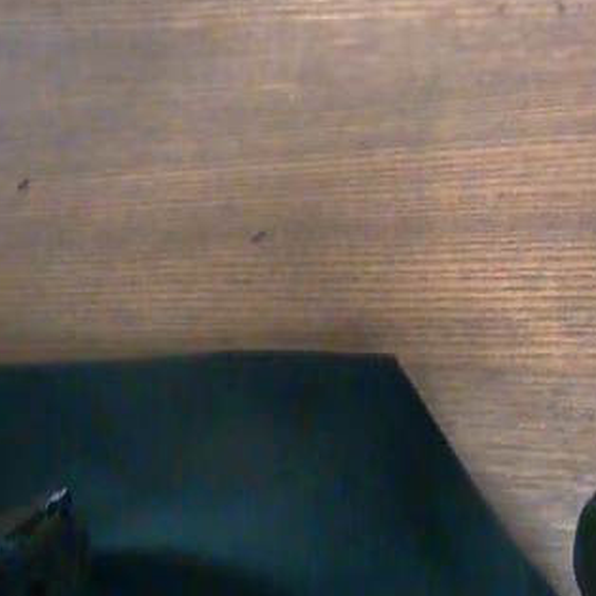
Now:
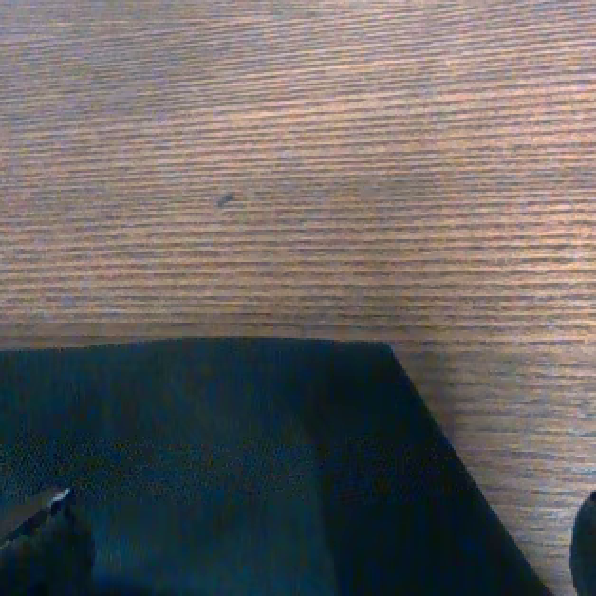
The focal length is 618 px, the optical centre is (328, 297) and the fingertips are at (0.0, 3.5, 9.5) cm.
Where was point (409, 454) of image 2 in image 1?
[411, 447]
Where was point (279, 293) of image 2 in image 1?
[303, 314]
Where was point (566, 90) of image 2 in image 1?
[539, 148]
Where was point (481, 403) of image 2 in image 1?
[469, 404]
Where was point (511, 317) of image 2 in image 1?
[494, 335]
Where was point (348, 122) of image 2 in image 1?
[360, 173]
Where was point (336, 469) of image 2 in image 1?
[352, 458]
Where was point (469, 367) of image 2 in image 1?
[460, 375]
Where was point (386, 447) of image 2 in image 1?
[392, 439]
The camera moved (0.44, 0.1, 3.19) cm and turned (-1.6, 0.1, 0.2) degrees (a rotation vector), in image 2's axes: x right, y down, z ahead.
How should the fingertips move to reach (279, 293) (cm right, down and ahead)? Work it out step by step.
In image 1: (303, 314)
Lens distortion: small
Without the rotation = (303, 314) rotated by (1.6, -0.1, -0.2) degrees = (302, 297)
Disparity in x = 302 - 279 = 23 px
Pixels from centre = 302 - 328 = -26 px
Depth = (focal length · move right - pixels from centre · move ahead) / disparity = (618 · 0.44 - (-26) · 3.19) / 23 = (271.92 - (-82.94)) / 23 = 354.86 / 23 = 15.4 cm
Right of the camera = (x - centre x) · depth / focal length = (279 - 328) · 15.4 / 618 = -1.2 cm
Down from the camera = (y - centre y) · depth / focal length = (293 - 297) · 15.4 / 618 = -0.1 cm
Offset = (right, down, depth) - fingertips = (-1.2, -0.1, 15.4) - (0.0, 3.5, 9.5) = (-1.2, -3.6, 5.9) cm
Between the fingers? no
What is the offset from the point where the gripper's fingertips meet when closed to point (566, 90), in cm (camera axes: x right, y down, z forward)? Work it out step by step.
In image 1: (539, 148)
Lens distortion: small
Without the rotation = (539, 148) rotated by (1.6, -0.1, -0.2) degrees = (539, 129)
Disparity in y = 129 - 90 = 39 px
Pixels from centre = 129 - 297 = -168 px
Depth = (focal length · move down - pixels from centre · move ahead) / disparity = (618 · 0.1 - (-168) · 3.19) / 39 = (61.8 - (-535.92)) / 39 = 597.72 / 39 = 15.3 cm
Right of the camera = (x - centre x) · depth / focal length = (566 - 328) · 15.3 / 618 = 5.9 cm
Down from the camera = (y - centre y) · depth / focal length = (90 - 297) · 15.3 / 618 = -5.1 cm
Offset = (right, down, depth) - fingertips = (5.9, -5.1, 15.3) - (0.0, 3.5, 9.5) = (5.9, -8.6, 5.8) cm
Between the fingers? no
